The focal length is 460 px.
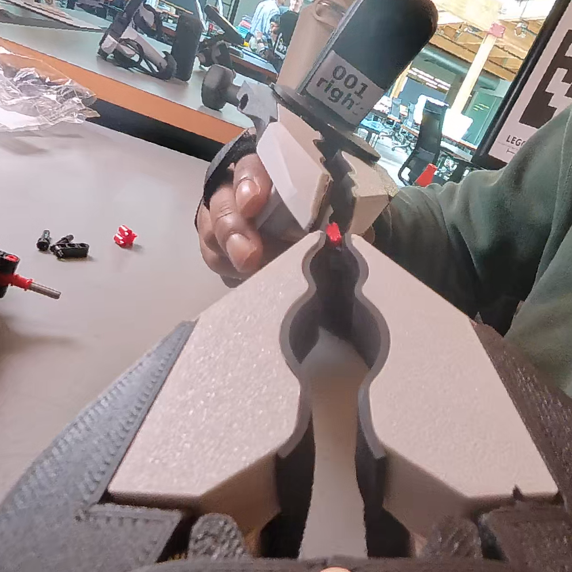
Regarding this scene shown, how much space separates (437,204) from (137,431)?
0.408m

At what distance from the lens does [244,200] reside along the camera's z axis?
197 mm

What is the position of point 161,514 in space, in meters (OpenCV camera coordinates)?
(-0.016, 0.031, 0.065)

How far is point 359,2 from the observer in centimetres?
24.6

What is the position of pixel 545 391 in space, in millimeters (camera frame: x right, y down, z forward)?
(46, 19, 76)

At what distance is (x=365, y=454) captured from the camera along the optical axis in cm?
7.3

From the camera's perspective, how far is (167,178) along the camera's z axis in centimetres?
58.4

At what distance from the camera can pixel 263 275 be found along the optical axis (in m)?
0.112

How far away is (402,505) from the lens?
70 millimetres

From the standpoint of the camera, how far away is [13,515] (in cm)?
6.7

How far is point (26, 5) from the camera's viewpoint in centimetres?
107.0

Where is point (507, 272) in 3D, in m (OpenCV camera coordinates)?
(0.204, -0.012, 0.398)

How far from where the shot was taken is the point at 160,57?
823 mm
